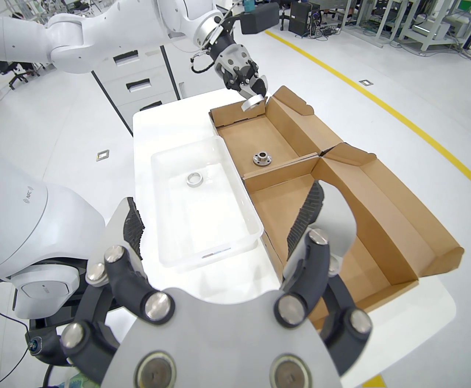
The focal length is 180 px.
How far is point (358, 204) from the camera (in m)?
0.37
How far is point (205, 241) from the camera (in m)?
0.42
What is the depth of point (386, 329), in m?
0.29
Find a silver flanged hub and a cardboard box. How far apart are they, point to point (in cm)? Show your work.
Silver flanged hub: pixel (262, 158), depth ≈ 52.3 cm
Cardboard box: pixel (285, 127), depth ≈ 58.3 cm
Gap across the image ≈ 14.4 cm
Depth gap = 58.3 - 52.3 = 6.0 cm
Total distance = √(gap across the image² + depth gap²) = √(14.4² + 6.0²) = 15.6 cm
